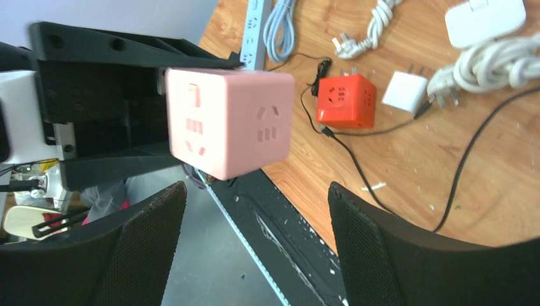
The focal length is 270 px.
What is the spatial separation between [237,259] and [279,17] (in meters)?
0.440

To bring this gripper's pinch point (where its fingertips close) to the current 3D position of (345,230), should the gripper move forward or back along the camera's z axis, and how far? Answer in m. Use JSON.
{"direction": "back", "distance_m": 0.033}

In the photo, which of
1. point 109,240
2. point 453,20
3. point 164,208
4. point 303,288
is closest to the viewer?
point 109,240

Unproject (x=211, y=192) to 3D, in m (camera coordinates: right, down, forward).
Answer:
(-0.119, 0.087, 0.586)

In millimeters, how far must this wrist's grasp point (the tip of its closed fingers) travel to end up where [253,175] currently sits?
367

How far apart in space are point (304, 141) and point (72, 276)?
0.404 meters

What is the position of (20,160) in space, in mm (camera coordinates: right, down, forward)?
(-164, 6, 180)

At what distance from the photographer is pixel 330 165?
0.413 m

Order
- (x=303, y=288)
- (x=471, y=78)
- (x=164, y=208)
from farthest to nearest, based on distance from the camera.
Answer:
1. (x=303, y=288)
2. (x=471, y=78)
3. (x=164, y=208)

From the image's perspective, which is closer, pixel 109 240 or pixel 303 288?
pixel 109 240

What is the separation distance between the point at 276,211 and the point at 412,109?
0.264 m

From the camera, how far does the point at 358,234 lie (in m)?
0.100

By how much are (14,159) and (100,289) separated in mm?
163

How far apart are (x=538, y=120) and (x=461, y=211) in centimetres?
11.5

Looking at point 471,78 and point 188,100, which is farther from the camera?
point 471,78

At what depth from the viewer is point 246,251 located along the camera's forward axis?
1.649 ft

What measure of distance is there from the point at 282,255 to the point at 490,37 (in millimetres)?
395

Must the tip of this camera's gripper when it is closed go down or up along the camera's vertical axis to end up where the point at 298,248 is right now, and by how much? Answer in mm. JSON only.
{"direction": "down", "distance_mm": 135}

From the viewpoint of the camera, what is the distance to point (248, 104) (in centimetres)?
15.1

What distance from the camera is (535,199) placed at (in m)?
0.265

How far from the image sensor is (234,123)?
14.7 centimetres

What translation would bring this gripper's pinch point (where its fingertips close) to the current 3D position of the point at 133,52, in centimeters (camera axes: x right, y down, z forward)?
(-8.1, -8.3, 2.7)

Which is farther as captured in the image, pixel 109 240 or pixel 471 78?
pixel 471 78

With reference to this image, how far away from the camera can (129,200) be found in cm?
85.8

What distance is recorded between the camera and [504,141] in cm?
28.4

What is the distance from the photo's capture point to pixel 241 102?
14.7 centimetres

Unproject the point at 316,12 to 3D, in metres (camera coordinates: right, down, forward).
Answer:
(0.083, -0.235, 0.461)
